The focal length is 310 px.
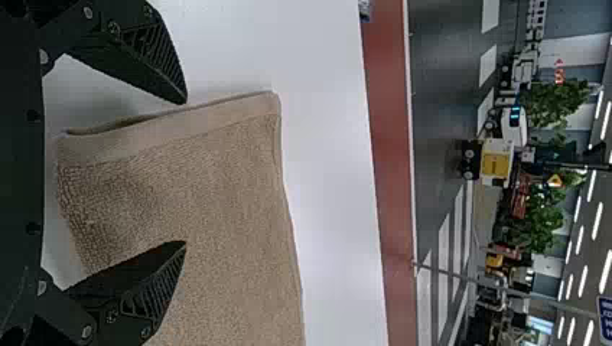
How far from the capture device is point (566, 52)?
11085 mm

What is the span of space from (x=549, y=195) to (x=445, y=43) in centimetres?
946.0

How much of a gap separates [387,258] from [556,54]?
1289.1 centimetres

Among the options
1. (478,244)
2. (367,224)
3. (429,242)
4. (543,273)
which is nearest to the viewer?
(367,224)

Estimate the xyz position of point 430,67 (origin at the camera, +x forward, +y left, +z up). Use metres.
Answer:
(3.264, -1.307, 1.100)

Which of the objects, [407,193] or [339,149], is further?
[407,193]

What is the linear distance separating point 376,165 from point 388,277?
1171 millimetres

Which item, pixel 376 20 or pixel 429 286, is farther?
pixel 429 286

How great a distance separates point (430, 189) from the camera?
3.769 metres

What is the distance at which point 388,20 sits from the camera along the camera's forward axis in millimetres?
2322

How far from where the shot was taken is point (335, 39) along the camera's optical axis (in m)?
0.342

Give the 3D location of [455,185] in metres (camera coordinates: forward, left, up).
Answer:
(4.891, -2.342, -0.214)

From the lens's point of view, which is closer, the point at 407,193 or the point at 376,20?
the point at 376,20

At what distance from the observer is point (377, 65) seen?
2238mm

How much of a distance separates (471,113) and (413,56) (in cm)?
309.5

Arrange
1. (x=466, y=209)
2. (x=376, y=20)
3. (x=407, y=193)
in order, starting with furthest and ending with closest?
(x=466, y=209), (x=407, y=193), (x=376, y=20)

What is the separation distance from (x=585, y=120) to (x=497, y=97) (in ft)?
17.436

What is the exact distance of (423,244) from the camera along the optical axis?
3.771 metres

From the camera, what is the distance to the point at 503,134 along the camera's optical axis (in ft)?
20.138

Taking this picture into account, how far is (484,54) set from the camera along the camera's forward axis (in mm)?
5765

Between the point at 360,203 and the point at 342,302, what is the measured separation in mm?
137

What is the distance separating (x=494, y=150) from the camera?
4.816 m

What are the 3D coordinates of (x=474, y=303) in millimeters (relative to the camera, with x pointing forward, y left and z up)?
(7436, -4029, -3169)
